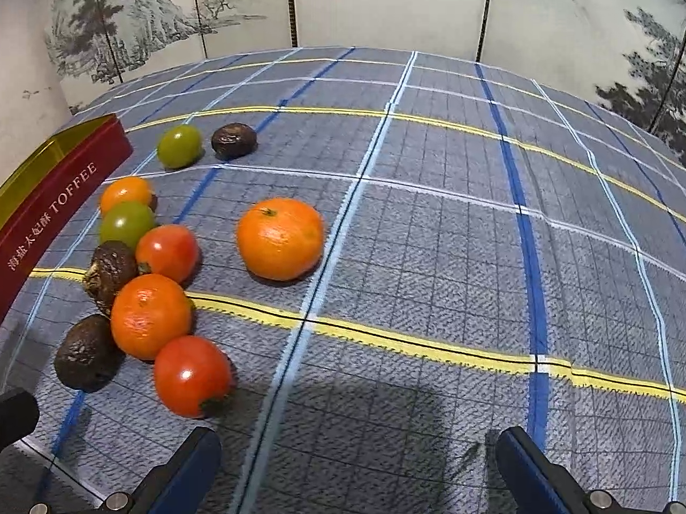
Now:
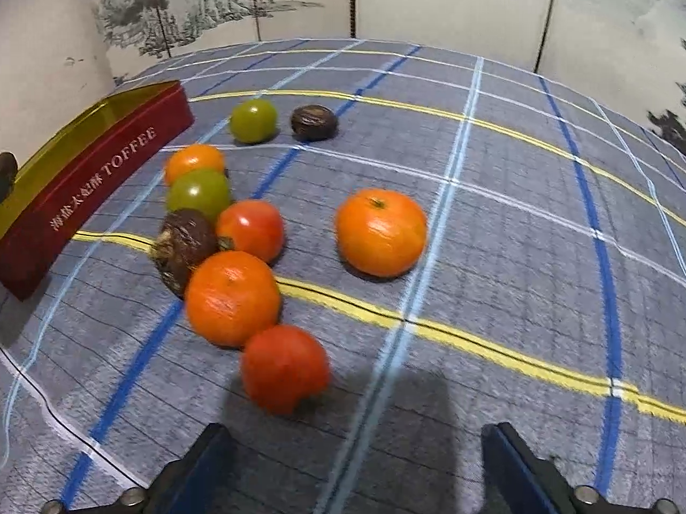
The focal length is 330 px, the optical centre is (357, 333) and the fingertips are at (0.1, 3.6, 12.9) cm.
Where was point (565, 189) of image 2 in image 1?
[488, 170]
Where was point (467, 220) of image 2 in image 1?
[375, 215]
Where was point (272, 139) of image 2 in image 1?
[198, 161]
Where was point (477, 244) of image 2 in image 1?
[383, 236]
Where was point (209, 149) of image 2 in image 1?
[136, 179]
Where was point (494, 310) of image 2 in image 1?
[397, 300]
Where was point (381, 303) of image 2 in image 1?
[284, 306]
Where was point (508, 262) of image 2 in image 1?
[416, 250]
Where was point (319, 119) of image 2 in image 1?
[236, 136]
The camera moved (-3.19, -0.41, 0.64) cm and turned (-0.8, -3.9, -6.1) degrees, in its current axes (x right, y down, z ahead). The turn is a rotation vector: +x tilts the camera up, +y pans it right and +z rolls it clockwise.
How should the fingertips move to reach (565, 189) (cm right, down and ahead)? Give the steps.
Match in image 1: (488, 170)
Lens distortion: too large to triangulate
Depth by eye ~ 18.8 cm
Right of the camera ~ 15.1 cm
Down from the camera ~ -10.5 cm
From the fingertips = (right, down, depth) - fingertips = (15.1, -10.5, 18.8) - (0.1, 3.6, 12.9) = (15.0, -14.1, 5.9) cm
Would the fingertips close on that exact spot? no
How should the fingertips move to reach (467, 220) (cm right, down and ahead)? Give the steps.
Match in image 1: (375, 215)
Lens distortion: too large to triangulate
Depth by eye ~ 16.7 cm
Right of the camera ~ 6.1 cm
Down from the camera ~ -6.3 cm
From the fingertips = (right, down, depth) - fingertips = (6.1, -6.3, 16.7) - (0.1, 3.6, 12.9) = (6.0, -9.9, 3.8) cm
Would the fingertips close on that exact spot? no
